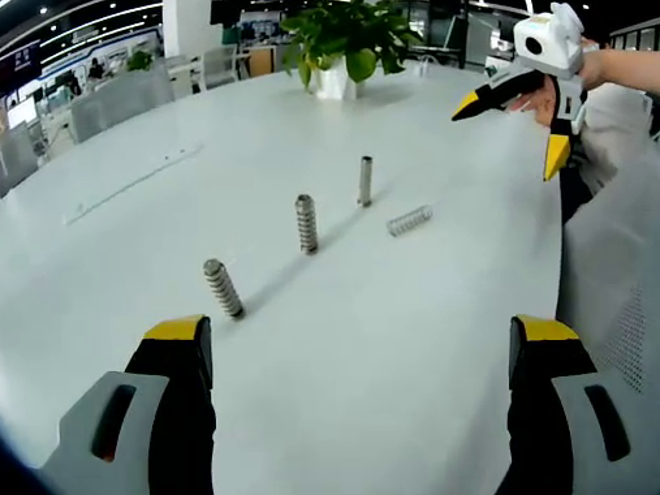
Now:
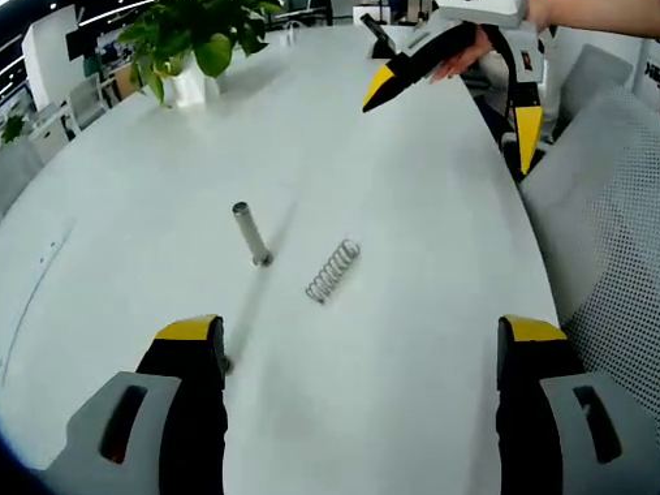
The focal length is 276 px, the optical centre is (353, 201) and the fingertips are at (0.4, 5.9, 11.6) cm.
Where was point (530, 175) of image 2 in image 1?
[577, 216]
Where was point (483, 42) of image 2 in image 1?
[550, 88]
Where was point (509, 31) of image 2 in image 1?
[562, 81]
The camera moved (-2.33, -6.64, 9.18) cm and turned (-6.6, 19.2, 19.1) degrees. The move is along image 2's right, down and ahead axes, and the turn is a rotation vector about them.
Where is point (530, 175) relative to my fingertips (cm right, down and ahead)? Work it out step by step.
Same point in image 1: (577, 216)
Lens distortion: too large to triangulate
Estimated depth ≈ 25.6 cm
Right of the camera ≈ 19.3 cm
Down from the camera ≈ -2.9 cm
From the fingertips = (right, down, depth) - fingertips = (19.3, -2.9, 25.6) - (0.4, 5.9, 11.6) = (18.9, -8.8, 14.0) cm
Between the fingers? no
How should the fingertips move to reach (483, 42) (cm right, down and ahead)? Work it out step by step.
Same point in image 1: (550, 88)
Lens distortion: too large to triangulate
Estimated depth ≈ 21.6 cm
Right of the camera ≈ 12.7 cm
Down from the camera ≈ -15.6 cm
From the fingertips = (right, down, depth) - fingertips = (12.7, -15.6, 21.6) - (0.4, 5.9, 11.6) = (12.3, -21.5, 10.0) cm
Between the fingers? no
